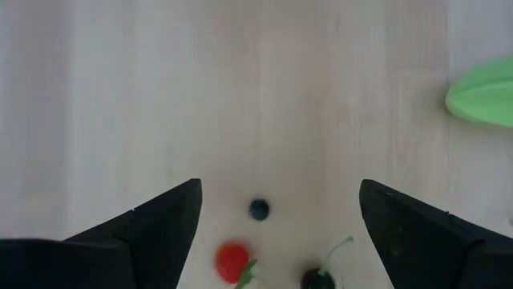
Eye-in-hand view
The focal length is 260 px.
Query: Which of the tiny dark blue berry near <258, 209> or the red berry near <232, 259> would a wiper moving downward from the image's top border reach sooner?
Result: the tiny dark blue berry
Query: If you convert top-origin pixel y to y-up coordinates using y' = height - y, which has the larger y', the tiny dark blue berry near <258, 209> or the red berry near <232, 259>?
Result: the tiny dark blue berry
